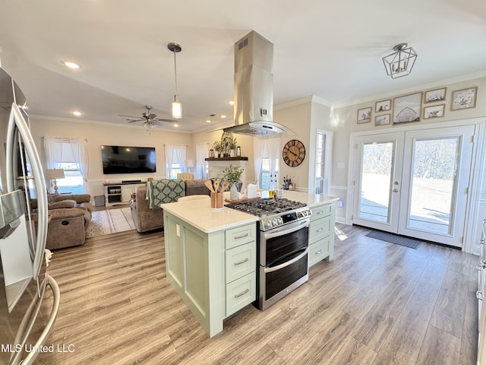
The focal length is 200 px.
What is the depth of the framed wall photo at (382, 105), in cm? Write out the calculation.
Edges: (374, 106), (391, 106)
Real size: about 33.1 cm
Size in pixels = 391 - 374 = 17 px
Distance = focal length * real size / size in pixels = 200 * 33.1 / 17 = 389.4 cm
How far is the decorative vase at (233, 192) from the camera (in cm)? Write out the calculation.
Edges: (233, 183), (234, 200)
Real size: about 22.2 cm
Size in pixels = sqrt((234 - 233)^2 + (200 - 183)^2) = 17 px
Distance = focal length * real size / size in pixels = 200 * 22.2 / 17 = 261.2 cm
